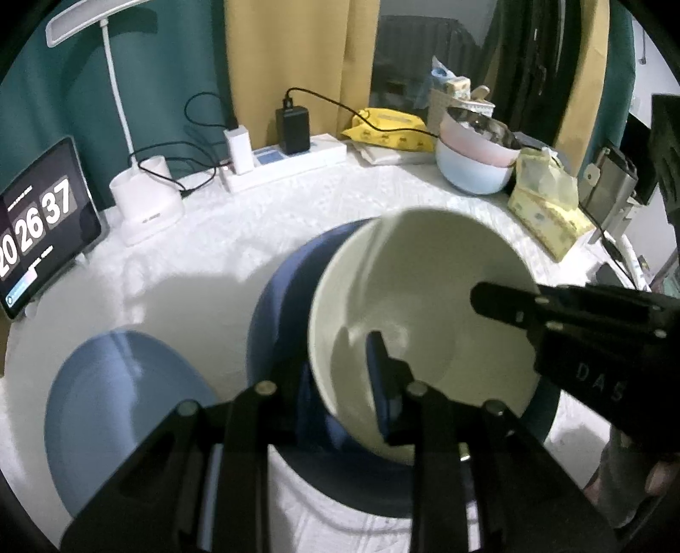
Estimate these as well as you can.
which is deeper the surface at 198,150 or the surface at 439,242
surface at 198,150
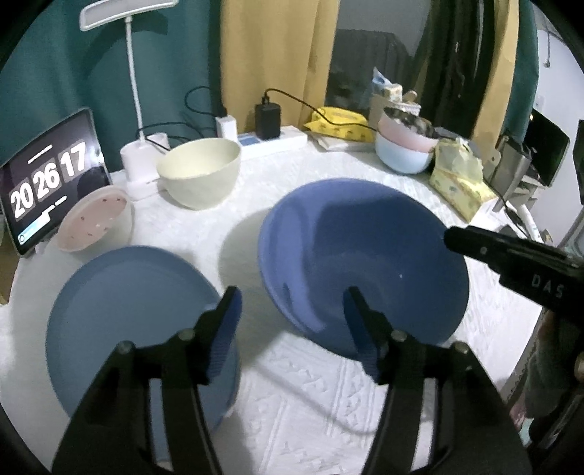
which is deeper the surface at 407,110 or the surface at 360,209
surface at 407,110
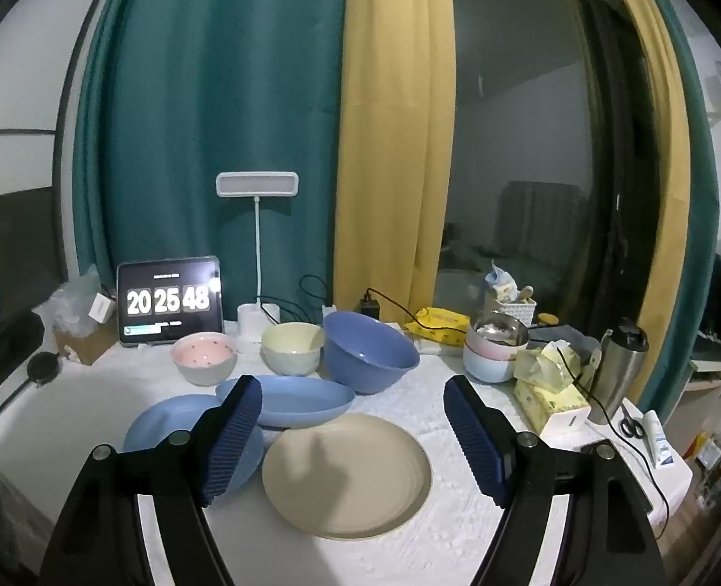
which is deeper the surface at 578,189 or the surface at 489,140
surface at 578,189
